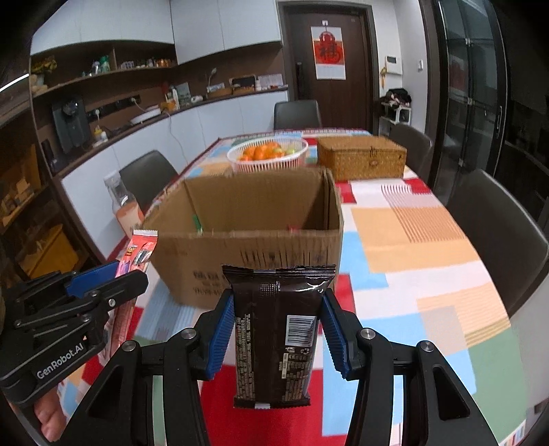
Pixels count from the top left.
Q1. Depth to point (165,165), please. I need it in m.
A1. It's roughly 0.92 m from the lens.

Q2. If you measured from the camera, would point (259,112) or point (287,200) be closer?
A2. Point (287,200).

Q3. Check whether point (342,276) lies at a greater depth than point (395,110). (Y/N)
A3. N

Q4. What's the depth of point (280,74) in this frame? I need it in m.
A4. It's 1.66 m away.

